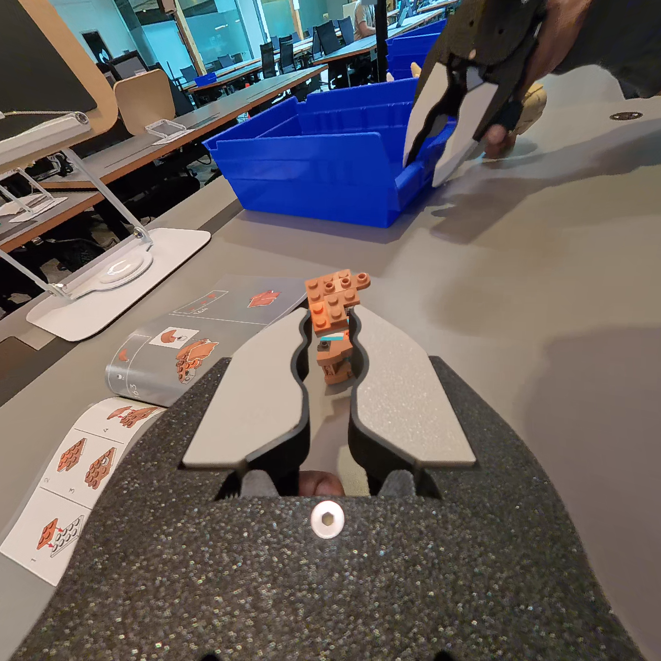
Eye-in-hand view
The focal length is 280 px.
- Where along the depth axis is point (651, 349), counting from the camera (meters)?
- 0.175 meters.
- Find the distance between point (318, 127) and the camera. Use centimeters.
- 48.8 centimeters.
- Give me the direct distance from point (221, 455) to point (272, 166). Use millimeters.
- 378 millimeters.
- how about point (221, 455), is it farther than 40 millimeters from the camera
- Yep.
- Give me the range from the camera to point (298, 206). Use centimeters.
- 39.0 centimeters.
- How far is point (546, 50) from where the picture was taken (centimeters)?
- 24.7 centimeters.
